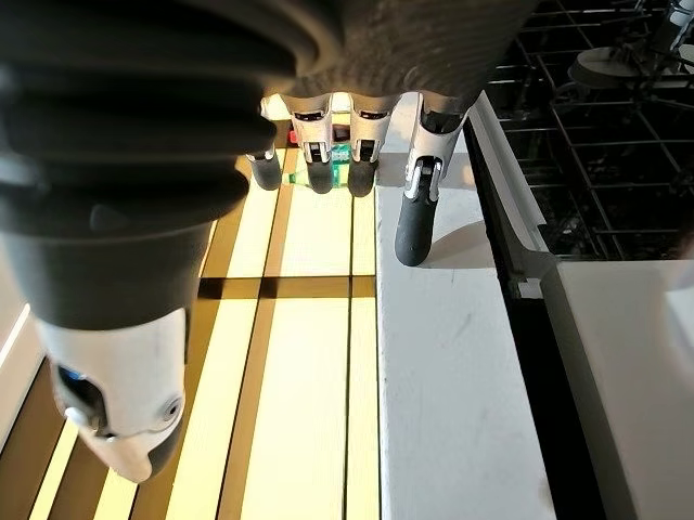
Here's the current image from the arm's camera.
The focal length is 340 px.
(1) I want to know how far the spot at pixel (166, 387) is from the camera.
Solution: About 2.8 inches.
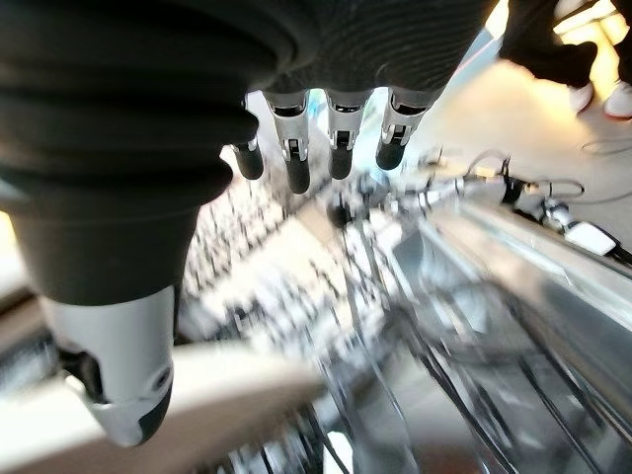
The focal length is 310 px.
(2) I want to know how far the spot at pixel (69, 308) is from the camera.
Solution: About 2.3 inches.
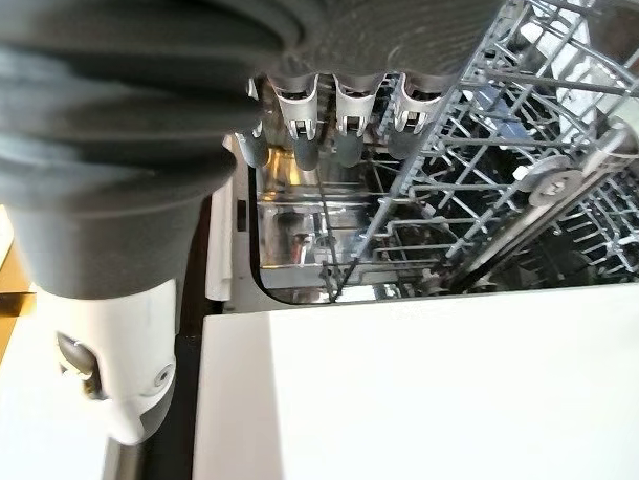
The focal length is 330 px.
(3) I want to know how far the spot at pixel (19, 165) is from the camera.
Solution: About 1.9 inches.
